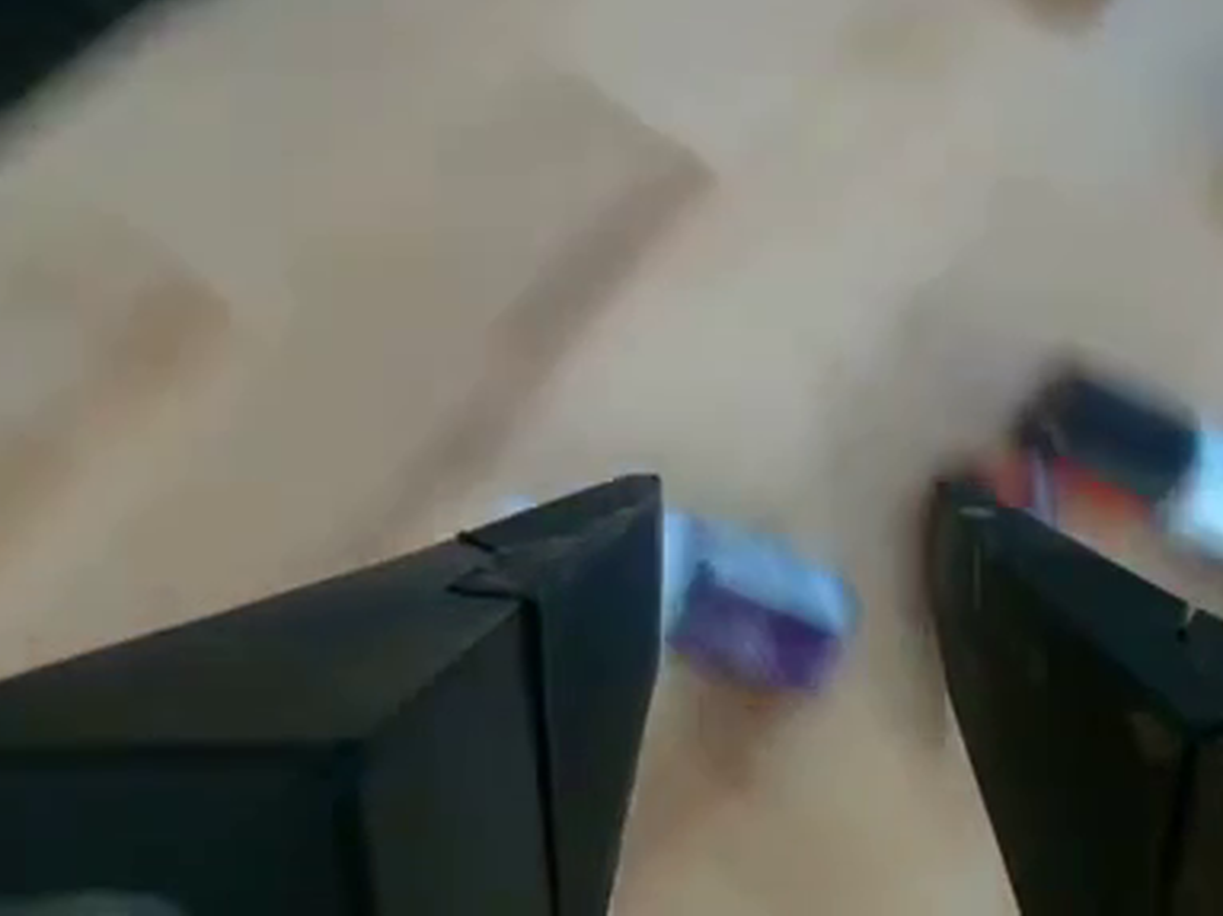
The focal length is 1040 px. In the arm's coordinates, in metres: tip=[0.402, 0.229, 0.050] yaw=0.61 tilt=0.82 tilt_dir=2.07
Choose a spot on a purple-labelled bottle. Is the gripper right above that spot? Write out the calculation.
Purple-labelled bottle: pixel (755, 614)
Going straight down, the gripper lands at: (751, 595)
Error right in the picture ≈ 0.000 m
Error up in the picture ≈ -0.003 m
Picture right, in the arm's axes = (cos(yaw), sin(yaw)) = (cos(0.61), sin(0.61)) = (0.820, 0.573)
Picture up, in the arm's axes = (-sin(yaw), cos(yaw)) = (-0.573, 0.820)
Move = error right × picture right + error up × picture up = 0.000 × (0.820, 0.573) + (-0.003) × (-0.573, 0.820) = (0.002, -0.002) m
New position = tip + move = (0.402, 0.229) + (0.002, -0.002) = (0.404, 0.227) m
Length of the move = √(0.002² + (-0.002)²) = 0.003 m
Lined up (within 0.02 m)? 0.003 < 0.02, so yes
